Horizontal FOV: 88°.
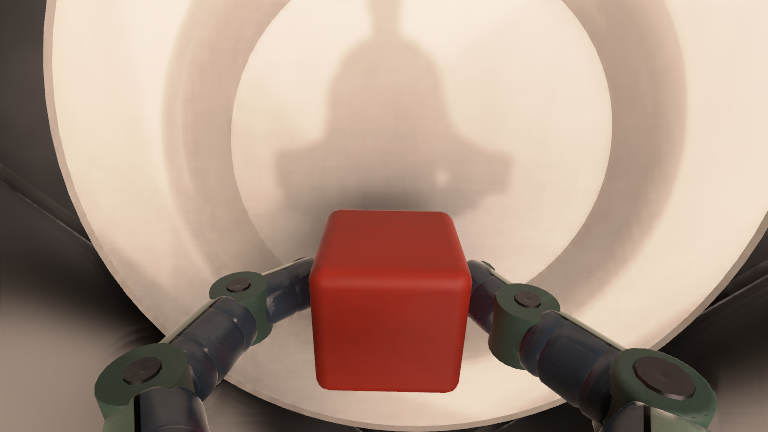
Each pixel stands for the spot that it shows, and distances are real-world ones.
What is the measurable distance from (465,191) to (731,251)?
6.4 cm

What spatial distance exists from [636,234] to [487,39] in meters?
0.06

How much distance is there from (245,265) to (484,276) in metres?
0.06

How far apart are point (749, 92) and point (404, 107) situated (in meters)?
0.07

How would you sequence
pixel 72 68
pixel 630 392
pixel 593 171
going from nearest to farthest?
pixel 630 392 → pixel 72 68 → pixel 593 171

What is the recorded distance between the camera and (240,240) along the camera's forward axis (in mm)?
105

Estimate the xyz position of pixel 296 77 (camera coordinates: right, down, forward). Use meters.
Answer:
(-0.020, -0.032, 0.092)

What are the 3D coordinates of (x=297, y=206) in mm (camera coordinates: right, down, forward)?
(-23, -3, 105)

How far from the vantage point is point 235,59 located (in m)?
0.09

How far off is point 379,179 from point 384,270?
0.133 feet

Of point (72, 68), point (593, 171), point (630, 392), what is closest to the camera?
point (630, 392)

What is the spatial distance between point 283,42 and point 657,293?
110 millimetres

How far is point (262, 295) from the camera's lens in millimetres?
74

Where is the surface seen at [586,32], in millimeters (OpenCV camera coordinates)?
(44, -40, 87)

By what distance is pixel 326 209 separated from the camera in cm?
10.6

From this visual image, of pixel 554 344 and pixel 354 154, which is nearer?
pixel 554 344

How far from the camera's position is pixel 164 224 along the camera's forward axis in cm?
9.6

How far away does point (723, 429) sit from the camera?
0.10 meters

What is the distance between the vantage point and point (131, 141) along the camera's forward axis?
0.09 m

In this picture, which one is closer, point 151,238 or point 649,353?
point 649,353

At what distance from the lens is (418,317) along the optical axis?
0.221 feet

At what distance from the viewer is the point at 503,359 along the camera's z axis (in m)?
0.07
